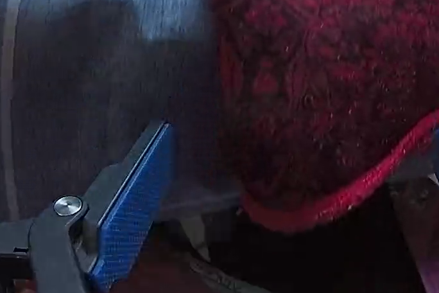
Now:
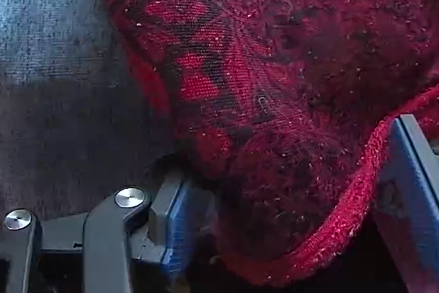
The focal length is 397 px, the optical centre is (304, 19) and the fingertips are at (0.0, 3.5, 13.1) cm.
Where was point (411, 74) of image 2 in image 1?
out of view
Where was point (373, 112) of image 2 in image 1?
[417, 112]
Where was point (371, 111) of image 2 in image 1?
[417, 110]
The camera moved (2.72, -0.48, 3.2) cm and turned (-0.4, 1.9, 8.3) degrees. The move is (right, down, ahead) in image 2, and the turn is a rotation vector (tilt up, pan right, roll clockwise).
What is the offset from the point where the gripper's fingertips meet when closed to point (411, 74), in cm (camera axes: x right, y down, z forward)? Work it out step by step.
In image 1: out of view, so can't triangulate
Depth: about 18.4 cm
Right of the camera = (x - centre x) * depth / focal length = (411 - 304) * 18.4 / 397 = 5.0 cm
Down from the camera = (y - centre y) * depth / focal length = (74 - 19) * 18.4 / 397 = 2.5 cm
Offset = (right, down, depth) - fingertips = (5.0, 2.5, 18.4) - (0.0, 3.5, 13.1) = (5.0, -1.0, 5.3) cm
If I closed now, would that point be between the fingertips? no
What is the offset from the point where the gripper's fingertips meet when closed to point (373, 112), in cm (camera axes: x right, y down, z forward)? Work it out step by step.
In image 1: (417, 112)
Lens distortion: too large to triangulate
Depth: about 16.1 cm
Right of the camera: about 2.9 cm
Down from the camera: about 3.9 cm
Offset = (right, down, depth) - fingertips = (2.9, 3.9, 16.1) - (0.0, 3.5, 13.1) = (2.9, 0.4, 3.0) cm
If I closed now, would that point be between the fingertips? no
